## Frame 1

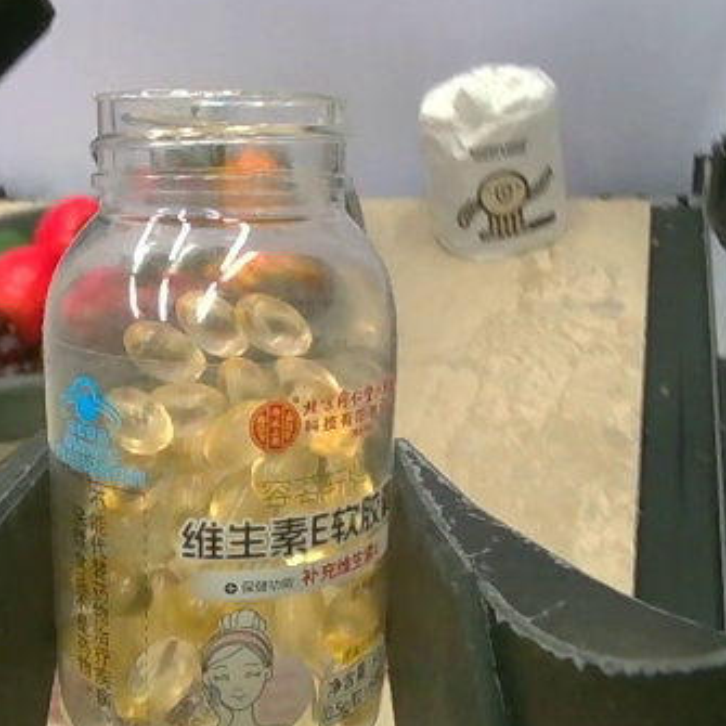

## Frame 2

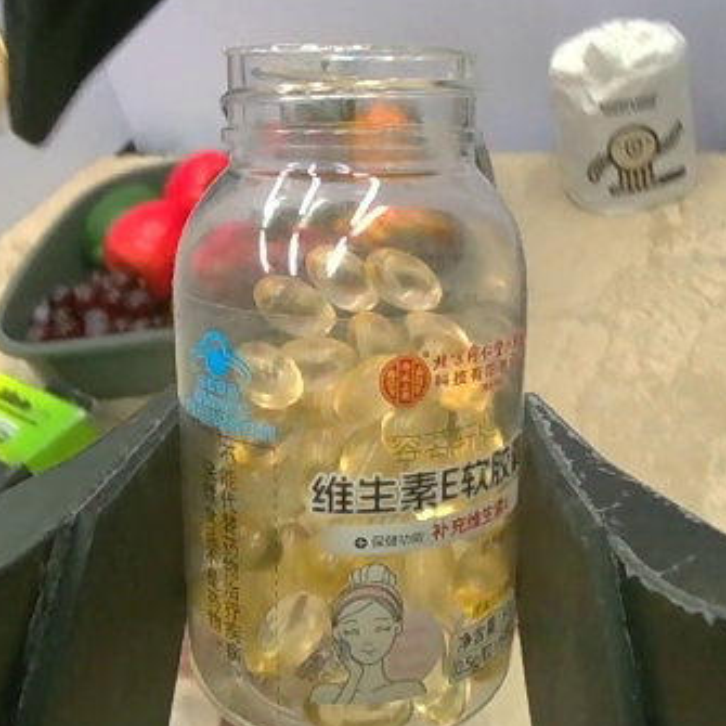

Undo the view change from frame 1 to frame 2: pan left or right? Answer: right
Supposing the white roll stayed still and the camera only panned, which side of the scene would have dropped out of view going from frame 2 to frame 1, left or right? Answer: left
